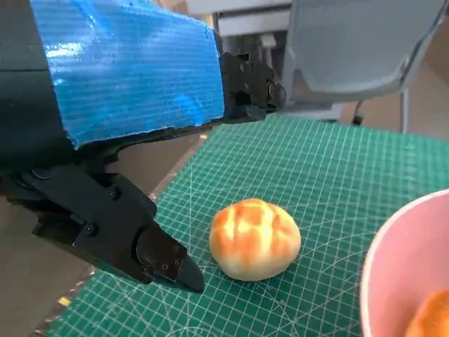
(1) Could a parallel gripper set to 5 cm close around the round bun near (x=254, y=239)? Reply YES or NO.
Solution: NO
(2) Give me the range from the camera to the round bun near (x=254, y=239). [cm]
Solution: approx. 21.4 cm
